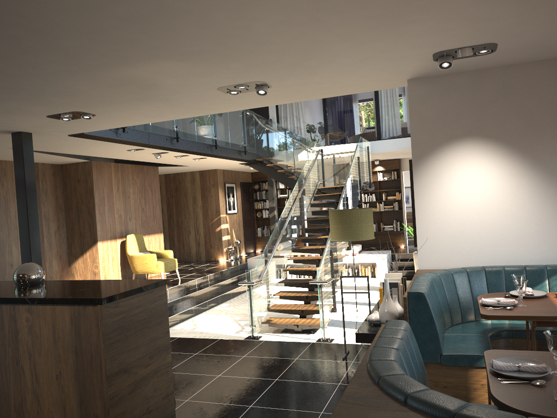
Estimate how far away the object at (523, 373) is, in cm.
228.3
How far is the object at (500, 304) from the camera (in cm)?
366.2
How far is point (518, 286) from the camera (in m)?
3.76
